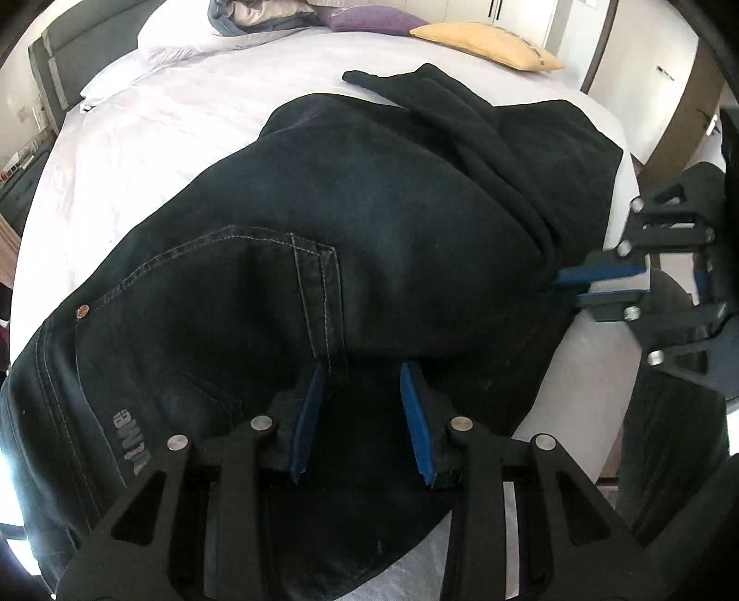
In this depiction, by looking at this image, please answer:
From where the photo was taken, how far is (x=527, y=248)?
0.14 m

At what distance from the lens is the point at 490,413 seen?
0.11 meters

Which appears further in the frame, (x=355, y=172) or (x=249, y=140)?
(x=249, y=140)

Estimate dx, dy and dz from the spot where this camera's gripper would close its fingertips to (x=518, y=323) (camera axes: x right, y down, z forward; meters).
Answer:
(0.082, -0.023, 0.001)

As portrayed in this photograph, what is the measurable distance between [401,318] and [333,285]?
0.113 ft

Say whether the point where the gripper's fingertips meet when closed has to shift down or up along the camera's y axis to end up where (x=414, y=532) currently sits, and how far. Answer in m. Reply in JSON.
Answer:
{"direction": "down", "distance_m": 0.060}

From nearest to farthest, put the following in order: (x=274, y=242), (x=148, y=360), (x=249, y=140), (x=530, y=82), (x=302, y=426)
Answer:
(x=302, y=426)
(x=148, y=360)
(x=274, y=242)
(x=249, y=140)
(x=530, y=82)

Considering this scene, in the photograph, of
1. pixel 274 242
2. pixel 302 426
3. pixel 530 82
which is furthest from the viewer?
pixel 530 82

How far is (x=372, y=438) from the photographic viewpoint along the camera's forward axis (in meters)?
0.11

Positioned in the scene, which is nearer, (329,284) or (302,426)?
(302,426)

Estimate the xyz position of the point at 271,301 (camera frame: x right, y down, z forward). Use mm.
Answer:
(-41, 0, 127)

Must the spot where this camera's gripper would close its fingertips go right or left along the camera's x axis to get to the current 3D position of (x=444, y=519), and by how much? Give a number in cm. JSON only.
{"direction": "right", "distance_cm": 3.7}

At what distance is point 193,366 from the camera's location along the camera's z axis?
0.11 m

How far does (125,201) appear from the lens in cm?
19.7

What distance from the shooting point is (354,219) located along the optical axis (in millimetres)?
141

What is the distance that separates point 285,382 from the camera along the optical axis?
0.379ft

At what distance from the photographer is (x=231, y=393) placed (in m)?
0.11

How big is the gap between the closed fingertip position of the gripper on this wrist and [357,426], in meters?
0.03

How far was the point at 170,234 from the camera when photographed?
0.14 meters

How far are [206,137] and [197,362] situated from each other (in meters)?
0.27

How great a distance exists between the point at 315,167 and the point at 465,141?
126mm

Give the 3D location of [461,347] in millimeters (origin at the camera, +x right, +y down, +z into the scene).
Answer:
(46, 21, 124)

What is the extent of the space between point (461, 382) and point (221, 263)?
12.5cm

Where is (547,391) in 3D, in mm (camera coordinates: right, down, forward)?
(102, 49, 126)

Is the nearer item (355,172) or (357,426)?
(357,426)

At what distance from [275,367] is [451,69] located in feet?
2.20

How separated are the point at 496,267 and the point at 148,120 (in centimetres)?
53.6
